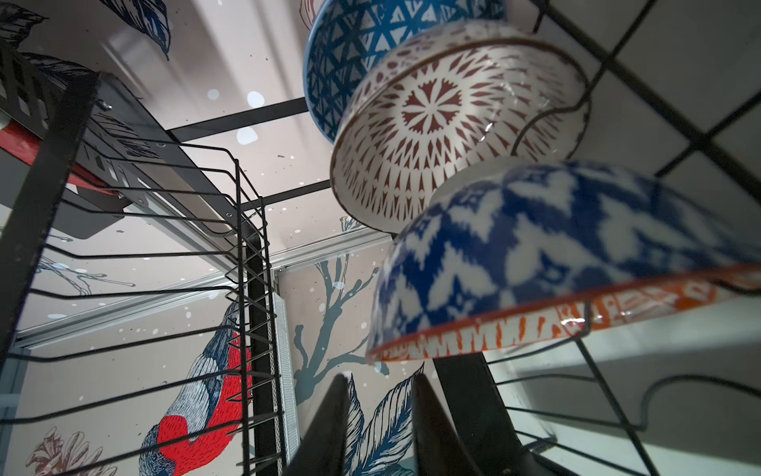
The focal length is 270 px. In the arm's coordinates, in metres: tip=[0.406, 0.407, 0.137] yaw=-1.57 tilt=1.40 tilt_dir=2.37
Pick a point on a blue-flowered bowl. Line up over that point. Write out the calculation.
Blue-flowered bowl: at (358, 28)
Spot straight below the gripper: (669, 304)
Gap right in the image ≈ -0.163 m
Gap up in the image ≈ 0.001 m
Image right, in the arm's axes = (cos(yaw), sin(yaw)) = (cos(-1.57), sin(-1.57)) = (0.001, -1.000)
Image up, in the arm's axes = (-sin(yaw), cos(yaw)) = (1.000, 0.001)
Move = gap right * image right + gap up * image up = -0.163 * (0.001, -1.000) + 0.001 * (1.000, 0.001) = (0.001, 0.163) m
Goal = tip + move = (0.406, 0.407) + (0.001, 0.163) = (0.407, 0.570) m
Distance to move = sqrt(0.001^2 + 0.163^2) = 0.163 m
Lined up before moving (within 0.02 m)? 0.163 >= 0.02, so no
